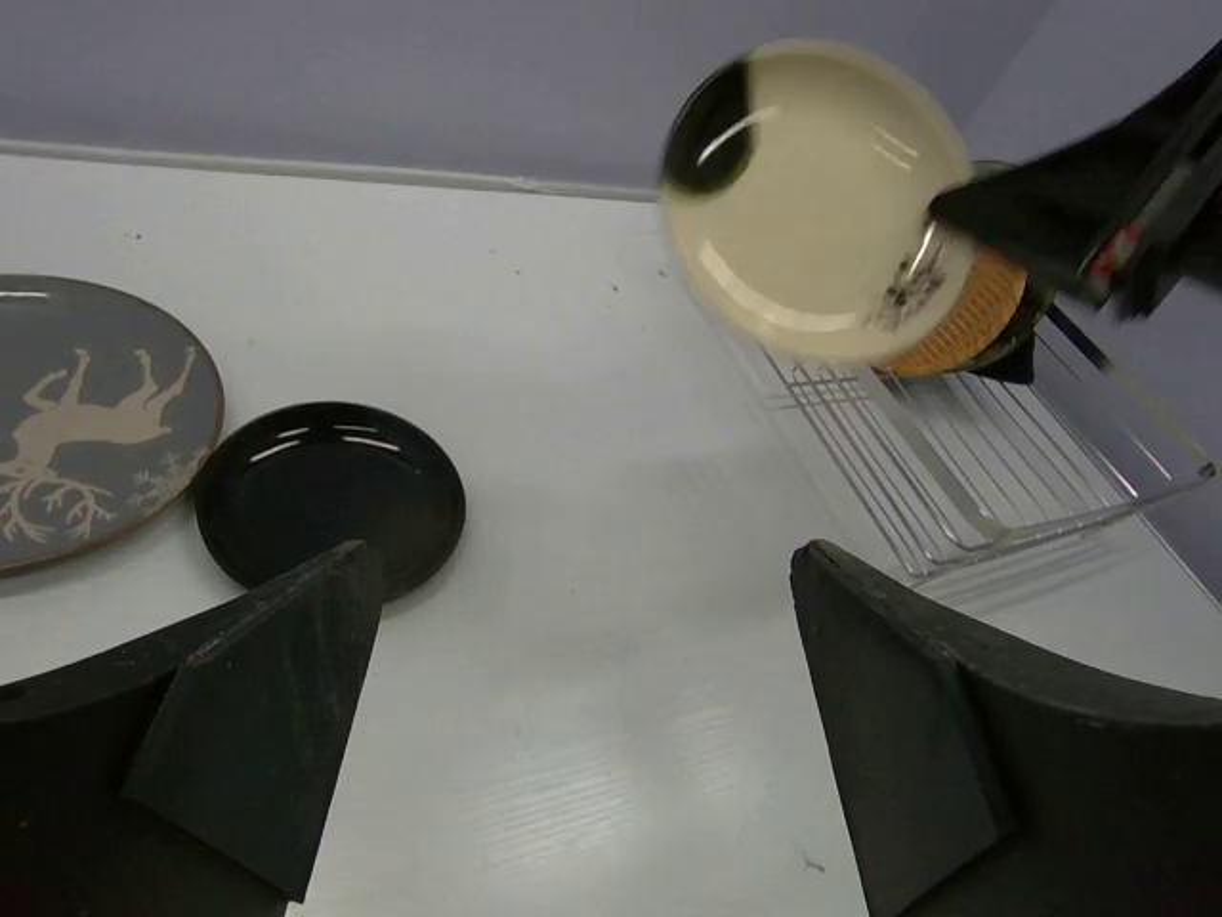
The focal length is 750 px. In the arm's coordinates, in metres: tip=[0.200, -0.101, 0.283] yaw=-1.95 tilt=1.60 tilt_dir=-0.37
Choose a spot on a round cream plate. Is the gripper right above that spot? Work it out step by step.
Round cream plate: at (808, 161)
Where the gripper would land: (424, 875)
Offset right in the picture ≈ 0.105 m
Offset up in the picture ≈ 0.250 m
Picture right, in the arm's axes = (cos(yaw), sin(yaw)) = (cos(-1.95), sin(-1.95)) = (-0.370, -0.929)
Picture up, in the arm's axes = (-sin(yaw), cos(yaw)) = (0.929, -0.370)
Move = offset right × picture right + offset up × picture up = 0.105 × (-0.370, -0.929) + 0.250 × (0.929, -0.370) = (0.193, -0.190) m
New position = tip + move = (0.200, -0.101) + (0.193, -0.190) = (0.393, -0.291) m
Distance to move = √(0.193² + (-0.190)²) = 0.271 m
Lined up (within 0.02 m)? 0.271 ≥ 0.02, so no
